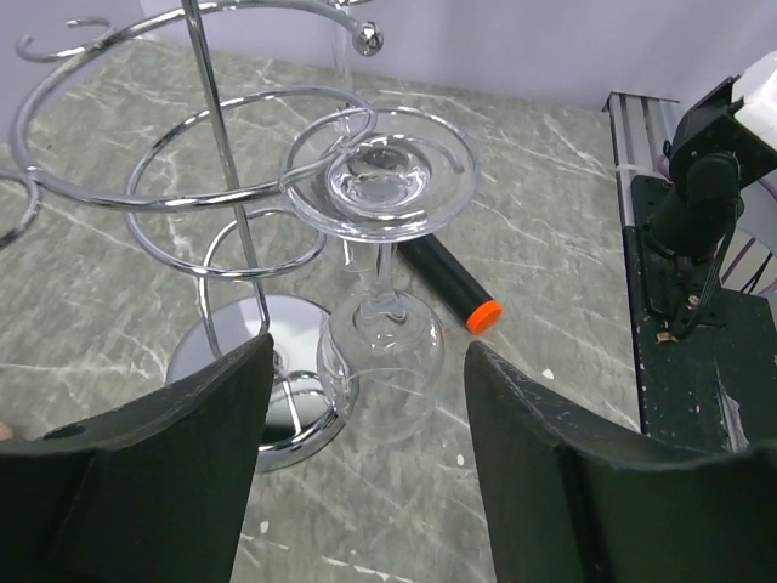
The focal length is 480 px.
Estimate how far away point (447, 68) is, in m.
0.68
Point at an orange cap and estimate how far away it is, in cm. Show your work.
Position in the image: (487, 315)
Opposite edges: (469, 331), (498, 303)
Size in pixels = √((498 − 469)² + (331 − 303)²) = 40 px
Real size ≈ 3.3 cm
Depth = focal length × real size ÷ size in pixels = 480 × 3.3 ÷ 40 = 39.6 cm
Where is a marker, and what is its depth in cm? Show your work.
Position in the image: (427, 255)
Opposite edges: (436, 293), (463, 267)
Size in pixels = √((463 − 436)² + (293 − 267)²) = 37 px
Real size ≈ 3.3 cm
Depth = focal length × real size ÷ size in pixels = 480 × 3.3 ÷ 37 = 42.8 cm
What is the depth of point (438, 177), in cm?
16.5
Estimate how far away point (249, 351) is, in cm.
13.0
